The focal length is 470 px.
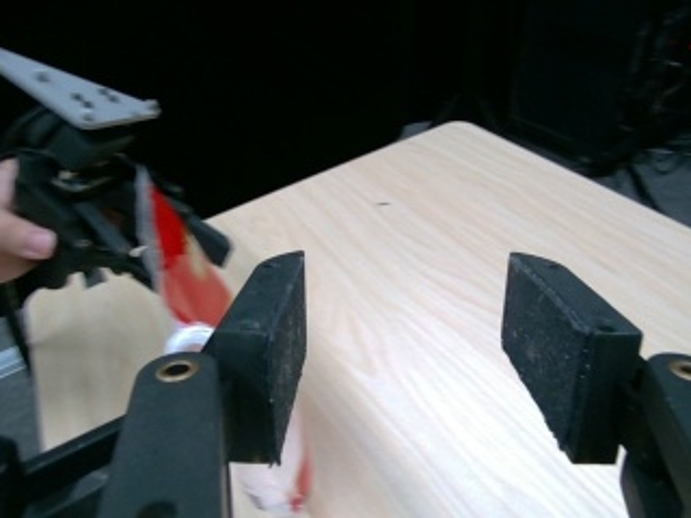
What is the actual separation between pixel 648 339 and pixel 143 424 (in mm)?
415

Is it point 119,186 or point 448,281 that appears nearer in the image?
point 119,186

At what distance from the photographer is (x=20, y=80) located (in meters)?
0.261

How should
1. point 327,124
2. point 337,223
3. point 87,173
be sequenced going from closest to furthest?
point 87,173 < point 337,223 < point 327,124

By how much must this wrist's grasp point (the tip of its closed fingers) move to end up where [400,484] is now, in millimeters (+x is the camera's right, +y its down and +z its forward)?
(23, 143, 197)

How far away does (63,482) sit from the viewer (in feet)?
0.208

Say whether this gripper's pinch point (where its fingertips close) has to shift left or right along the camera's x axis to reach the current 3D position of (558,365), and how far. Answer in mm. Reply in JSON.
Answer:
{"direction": "right", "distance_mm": 22}

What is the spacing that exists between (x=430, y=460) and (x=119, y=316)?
0.319 m

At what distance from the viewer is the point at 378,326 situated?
1.350 ft

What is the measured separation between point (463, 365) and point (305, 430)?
0.132m

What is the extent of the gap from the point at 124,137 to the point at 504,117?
1.478m

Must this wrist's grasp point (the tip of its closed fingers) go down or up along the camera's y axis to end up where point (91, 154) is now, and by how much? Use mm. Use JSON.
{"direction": "up", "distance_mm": 69}

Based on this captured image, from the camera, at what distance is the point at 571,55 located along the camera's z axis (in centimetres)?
137.1

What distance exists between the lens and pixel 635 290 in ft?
1.339

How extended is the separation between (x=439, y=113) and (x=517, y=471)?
1439 mm

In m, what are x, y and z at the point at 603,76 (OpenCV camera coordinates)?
(0.780, -0.552, 1.374)

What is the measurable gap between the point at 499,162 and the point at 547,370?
551 millimetres

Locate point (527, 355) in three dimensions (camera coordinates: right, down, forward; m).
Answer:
(0.036, 0.019, 0.091)

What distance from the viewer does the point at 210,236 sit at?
13.41 inches

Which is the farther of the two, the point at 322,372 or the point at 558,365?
the point at 322,372

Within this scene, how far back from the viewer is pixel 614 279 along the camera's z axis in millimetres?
421

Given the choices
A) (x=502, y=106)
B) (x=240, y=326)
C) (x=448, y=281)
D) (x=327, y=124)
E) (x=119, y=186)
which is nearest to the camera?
(x=240, y=326)

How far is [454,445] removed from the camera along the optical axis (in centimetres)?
32.4

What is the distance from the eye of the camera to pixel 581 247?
1.498 feet

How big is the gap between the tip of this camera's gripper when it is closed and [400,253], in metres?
0.370

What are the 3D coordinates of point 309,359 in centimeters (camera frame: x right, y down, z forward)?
(-2.9, 8.4, 39.4)

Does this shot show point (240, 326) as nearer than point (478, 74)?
Yes
